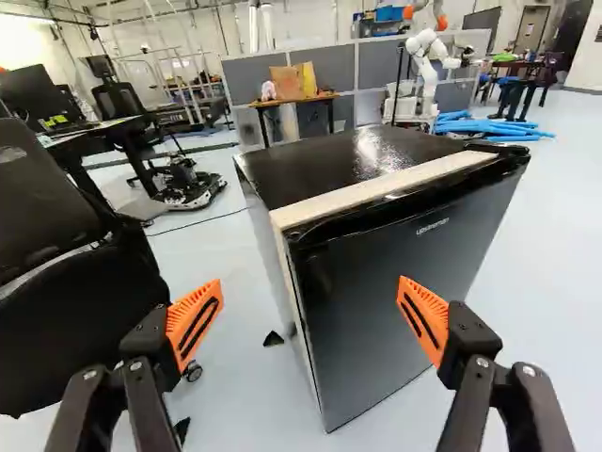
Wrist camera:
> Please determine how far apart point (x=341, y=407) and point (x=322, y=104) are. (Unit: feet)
10.4 feet
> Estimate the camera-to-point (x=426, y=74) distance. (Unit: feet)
7.3 feet
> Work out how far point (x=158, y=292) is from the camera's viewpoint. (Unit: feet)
2.1 feet
